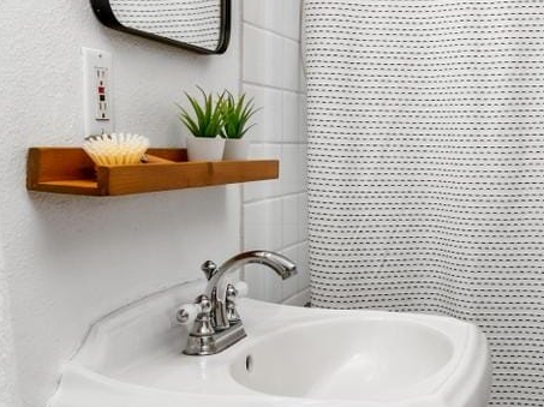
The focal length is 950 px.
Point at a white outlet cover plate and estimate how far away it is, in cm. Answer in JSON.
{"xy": [93, 93], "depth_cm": 116.4}
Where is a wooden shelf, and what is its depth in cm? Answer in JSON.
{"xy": [139, 174], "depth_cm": 108.5}
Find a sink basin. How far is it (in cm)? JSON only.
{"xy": [268, 396], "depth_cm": 104.8}
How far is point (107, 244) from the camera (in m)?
1.200
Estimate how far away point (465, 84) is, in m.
1.724
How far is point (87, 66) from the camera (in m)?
1.157
